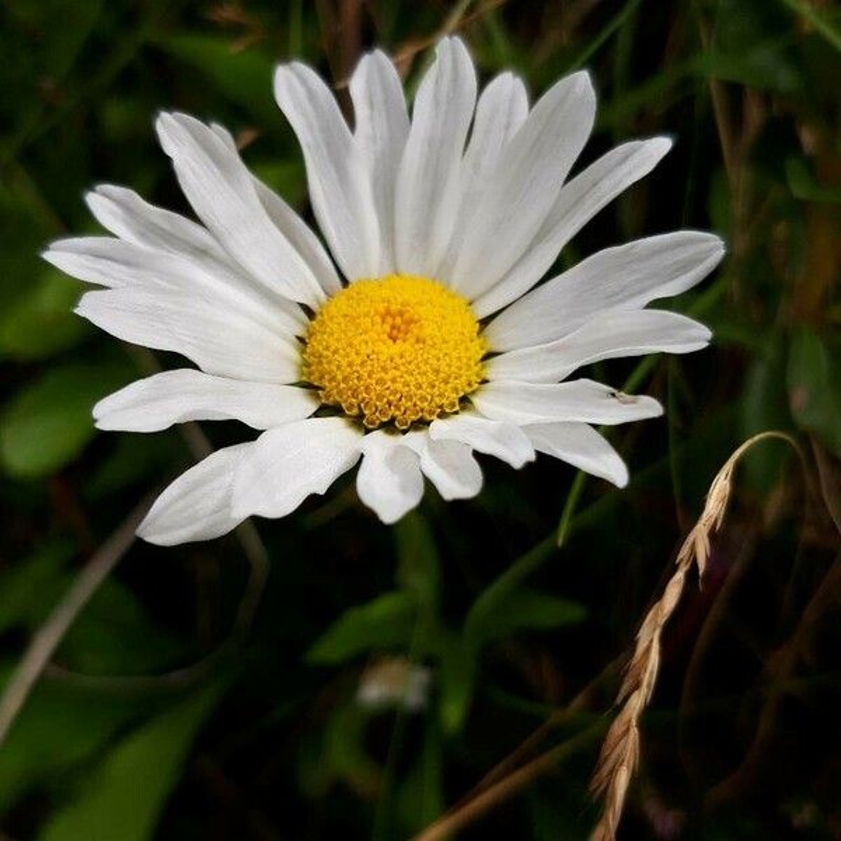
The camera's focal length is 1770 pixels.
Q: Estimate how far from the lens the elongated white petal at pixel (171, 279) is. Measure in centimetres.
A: Roughly 12.8 cm.
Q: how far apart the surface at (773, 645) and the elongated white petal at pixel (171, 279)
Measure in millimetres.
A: Roughly 57 mm.
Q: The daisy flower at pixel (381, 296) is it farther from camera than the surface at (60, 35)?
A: No.
